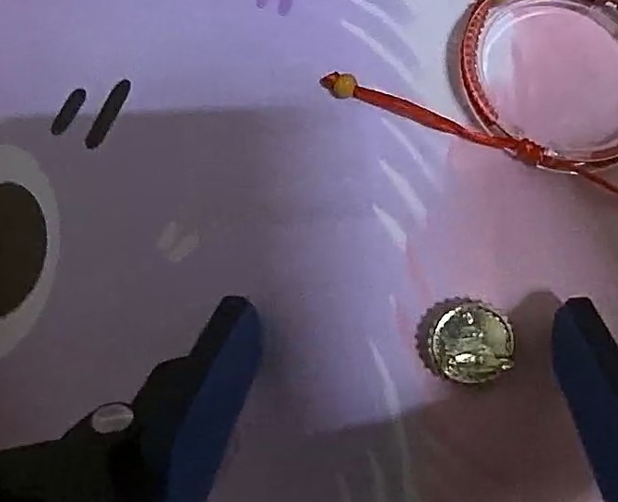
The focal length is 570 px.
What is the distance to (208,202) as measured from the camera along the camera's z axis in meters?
0.142

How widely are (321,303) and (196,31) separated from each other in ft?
0.288

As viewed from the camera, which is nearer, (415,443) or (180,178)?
(415,443)

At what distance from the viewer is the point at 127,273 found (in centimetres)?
14.1

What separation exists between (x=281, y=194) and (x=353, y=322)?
0.118ft

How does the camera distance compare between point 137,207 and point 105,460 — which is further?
point 137,207

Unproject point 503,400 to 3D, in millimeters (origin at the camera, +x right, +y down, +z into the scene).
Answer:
(42, 35, 120)

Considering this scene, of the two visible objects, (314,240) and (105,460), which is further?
(314,240)

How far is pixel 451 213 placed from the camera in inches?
5.20

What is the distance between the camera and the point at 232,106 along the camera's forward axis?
148 mm

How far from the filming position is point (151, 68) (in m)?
0.156

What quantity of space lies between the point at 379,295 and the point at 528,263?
0.036 m

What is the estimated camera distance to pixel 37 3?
0.172 meters

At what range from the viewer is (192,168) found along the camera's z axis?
14.6 cm

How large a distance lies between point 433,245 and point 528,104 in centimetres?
4.6

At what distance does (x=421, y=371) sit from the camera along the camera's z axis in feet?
0.408

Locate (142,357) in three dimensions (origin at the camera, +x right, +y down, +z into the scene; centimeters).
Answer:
(-4.1, 2.7, 13.5)
